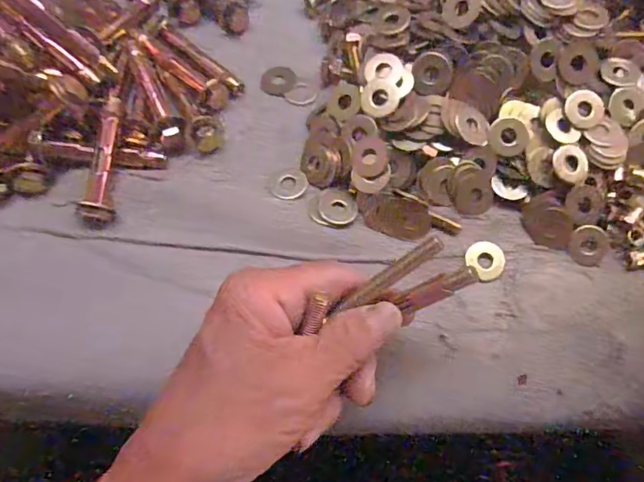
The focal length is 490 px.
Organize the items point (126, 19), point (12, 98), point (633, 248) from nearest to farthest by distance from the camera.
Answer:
1. point (633, 248)
2. point (12, 98)
3. point (126, 19)

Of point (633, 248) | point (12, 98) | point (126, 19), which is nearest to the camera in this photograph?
point (633, 248)

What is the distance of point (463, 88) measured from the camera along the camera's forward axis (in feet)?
0.83

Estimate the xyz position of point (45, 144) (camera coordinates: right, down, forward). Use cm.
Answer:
(-13.7, -4.9, 27.4)

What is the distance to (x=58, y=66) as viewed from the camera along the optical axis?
0.28 meters

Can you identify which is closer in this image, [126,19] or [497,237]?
[497,237]

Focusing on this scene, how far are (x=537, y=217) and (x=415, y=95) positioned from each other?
9.3 cm

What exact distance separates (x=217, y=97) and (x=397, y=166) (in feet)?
0.37

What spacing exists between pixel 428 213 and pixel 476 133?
1.93 inches

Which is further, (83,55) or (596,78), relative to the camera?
(83,55)

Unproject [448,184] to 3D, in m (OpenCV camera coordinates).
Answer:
(0.069, -0.030, 0.255)

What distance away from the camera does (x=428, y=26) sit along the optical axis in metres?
0.27

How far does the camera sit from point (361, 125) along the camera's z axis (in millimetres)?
262

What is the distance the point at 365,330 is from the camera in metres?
0.19

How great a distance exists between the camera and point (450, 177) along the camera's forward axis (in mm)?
255

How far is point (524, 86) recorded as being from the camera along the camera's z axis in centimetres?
25.2

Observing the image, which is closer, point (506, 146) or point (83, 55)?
point (506, 146)

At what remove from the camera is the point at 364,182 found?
0.26 metres

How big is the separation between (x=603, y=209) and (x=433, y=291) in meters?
0.12

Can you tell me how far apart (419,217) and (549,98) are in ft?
0.31

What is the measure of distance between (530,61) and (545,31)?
1.8cm

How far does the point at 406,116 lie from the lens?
0.835ft

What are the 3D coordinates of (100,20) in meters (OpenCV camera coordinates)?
(-0.122, -0.124, 0.304)
